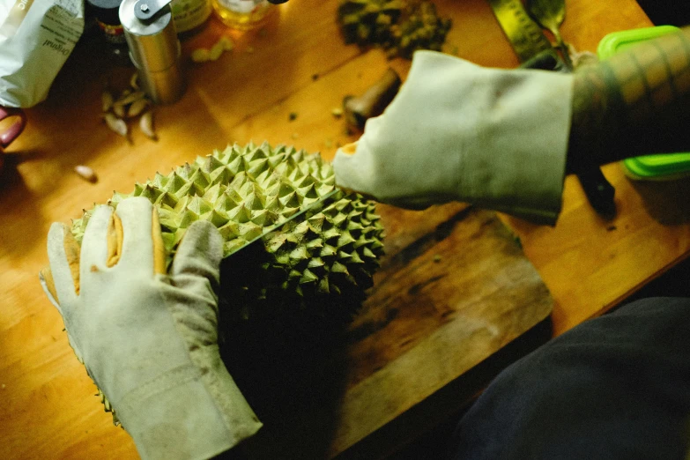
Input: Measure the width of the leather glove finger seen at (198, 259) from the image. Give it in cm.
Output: 3.6
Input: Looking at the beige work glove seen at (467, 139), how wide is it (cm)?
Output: 11.0
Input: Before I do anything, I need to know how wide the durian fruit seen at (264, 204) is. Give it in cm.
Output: 15.8
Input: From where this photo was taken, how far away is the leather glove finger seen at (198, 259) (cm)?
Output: 59.9
